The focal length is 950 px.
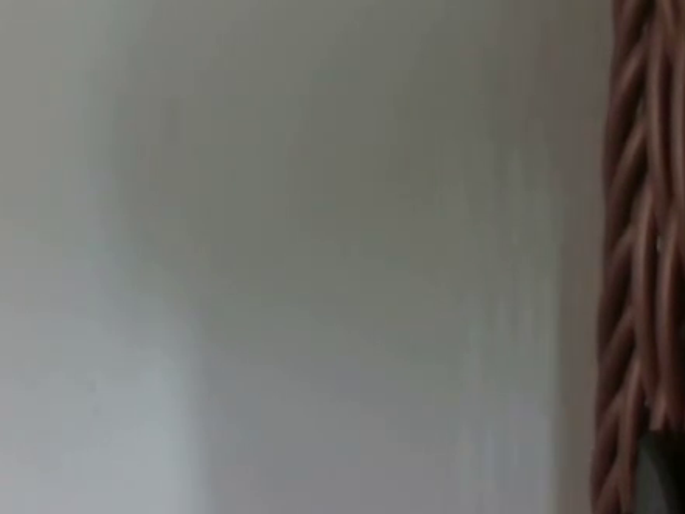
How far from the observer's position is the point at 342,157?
0.512ft

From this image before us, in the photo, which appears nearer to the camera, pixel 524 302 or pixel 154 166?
pixel 154 166

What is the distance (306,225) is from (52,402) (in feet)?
0.157

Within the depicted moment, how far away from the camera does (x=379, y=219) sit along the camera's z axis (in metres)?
0.161

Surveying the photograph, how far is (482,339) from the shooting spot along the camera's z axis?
173 mm

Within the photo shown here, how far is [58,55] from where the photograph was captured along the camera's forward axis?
5.36 inches

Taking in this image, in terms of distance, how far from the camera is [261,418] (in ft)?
0.529

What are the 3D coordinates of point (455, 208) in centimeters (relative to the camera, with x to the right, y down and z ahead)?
(2.0, -0.8, 16.5)

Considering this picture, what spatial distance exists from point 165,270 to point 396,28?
0.177 feet

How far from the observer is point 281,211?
154 millimetres

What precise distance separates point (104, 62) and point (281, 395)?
0.061 metres

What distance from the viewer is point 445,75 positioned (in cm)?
15.9

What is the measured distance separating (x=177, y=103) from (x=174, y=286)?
2.9cm

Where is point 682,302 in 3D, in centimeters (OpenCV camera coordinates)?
(4.8, 0.6, 13.4)

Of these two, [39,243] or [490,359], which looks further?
[490,359]

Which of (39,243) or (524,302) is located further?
(524,302)

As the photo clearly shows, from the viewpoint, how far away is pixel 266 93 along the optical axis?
14.9 centimetres

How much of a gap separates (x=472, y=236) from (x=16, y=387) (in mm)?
79

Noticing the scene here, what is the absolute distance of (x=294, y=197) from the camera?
0.506 ft

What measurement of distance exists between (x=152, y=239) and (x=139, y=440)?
3.3 cm

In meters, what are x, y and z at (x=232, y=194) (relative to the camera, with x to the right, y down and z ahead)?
(-0.017, -0.010, 0.150)
